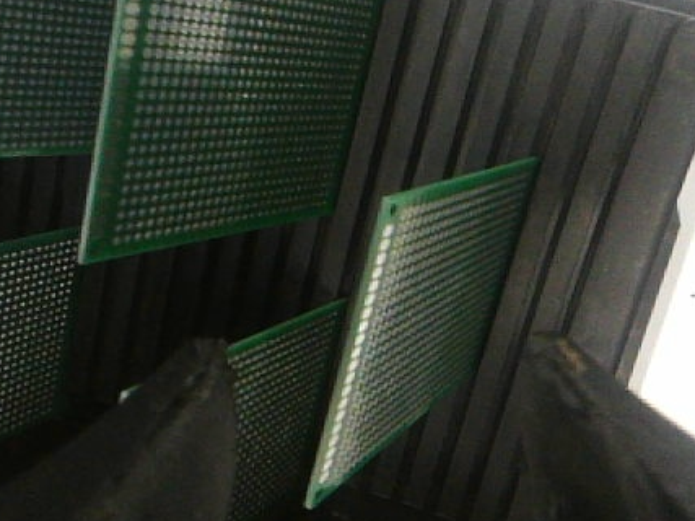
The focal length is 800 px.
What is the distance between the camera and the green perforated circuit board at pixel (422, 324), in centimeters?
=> Approx. 16.5 centimeters
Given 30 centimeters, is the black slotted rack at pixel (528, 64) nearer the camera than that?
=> Yes
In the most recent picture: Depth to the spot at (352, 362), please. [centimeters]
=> Approx. 13.9 centimeters
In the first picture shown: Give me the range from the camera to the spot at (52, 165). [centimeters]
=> Approx. 22.1 centimeters
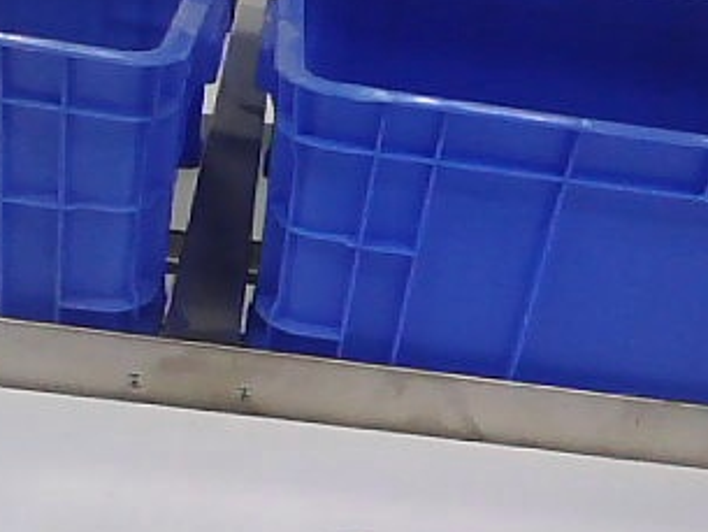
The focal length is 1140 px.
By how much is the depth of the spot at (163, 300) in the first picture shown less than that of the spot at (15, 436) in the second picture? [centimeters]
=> 30.8 centimeters
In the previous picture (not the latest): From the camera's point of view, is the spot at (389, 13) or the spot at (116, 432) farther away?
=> The spot at (389, 13)
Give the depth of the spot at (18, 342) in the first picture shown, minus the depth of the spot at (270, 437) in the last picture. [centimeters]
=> -35.2 centimeters
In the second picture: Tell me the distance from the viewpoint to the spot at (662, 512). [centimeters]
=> Approx. 56.0 centimeters
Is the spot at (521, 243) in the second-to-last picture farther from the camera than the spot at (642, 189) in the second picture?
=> No
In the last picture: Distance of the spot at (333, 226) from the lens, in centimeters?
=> Approx. 56.5 centimeters
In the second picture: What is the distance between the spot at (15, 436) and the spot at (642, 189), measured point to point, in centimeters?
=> Approx. 31.9 centimeters
